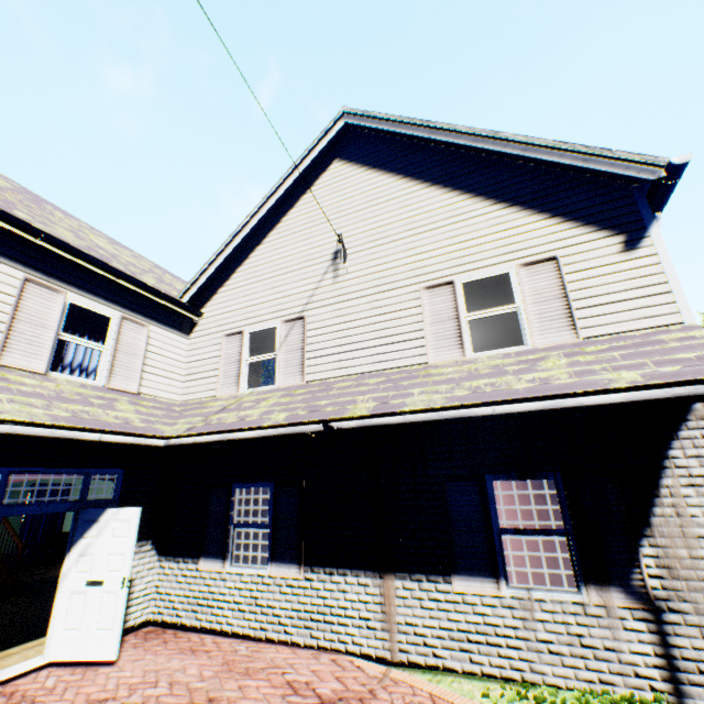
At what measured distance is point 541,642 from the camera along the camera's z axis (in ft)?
15.2

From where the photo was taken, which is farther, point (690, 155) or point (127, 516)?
point (127, 516)

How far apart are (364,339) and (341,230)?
288 cm

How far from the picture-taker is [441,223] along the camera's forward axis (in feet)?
23.6

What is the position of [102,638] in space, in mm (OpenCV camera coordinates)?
(-3995, 4595, 5645)

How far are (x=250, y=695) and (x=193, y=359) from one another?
6.77m

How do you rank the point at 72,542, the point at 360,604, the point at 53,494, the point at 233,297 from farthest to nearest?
the point at 53,494 → the point at 233,297 → the point at 72,542 → the point at 360,604

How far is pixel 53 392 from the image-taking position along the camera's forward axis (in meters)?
5.90

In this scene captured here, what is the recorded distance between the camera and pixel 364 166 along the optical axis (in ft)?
28.2

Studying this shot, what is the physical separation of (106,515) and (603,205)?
33.6 ft

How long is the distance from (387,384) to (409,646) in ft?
12.8

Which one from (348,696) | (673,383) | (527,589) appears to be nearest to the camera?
(673,383)

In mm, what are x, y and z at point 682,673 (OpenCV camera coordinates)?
(3815, 3713, 4062)

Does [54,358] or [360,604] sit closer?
[360,604]

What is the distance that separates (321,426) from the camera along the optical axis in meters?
5.32

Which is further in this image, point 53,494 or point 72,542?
point 53,494

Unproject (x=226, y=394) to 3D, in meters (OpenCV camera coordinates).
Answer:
(-2.93, 0.99, 8.19)

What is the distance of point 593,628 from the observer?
14.7 feet

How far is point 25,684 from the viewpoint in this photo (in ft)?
16.9

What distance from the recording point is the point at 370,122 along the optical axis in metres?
8.38

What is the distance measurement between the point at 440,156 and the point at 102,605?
10.6 meters

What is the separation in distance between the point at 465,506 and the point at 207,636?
5455 mm

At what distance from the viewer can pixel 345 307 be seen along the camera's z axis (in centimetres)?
756
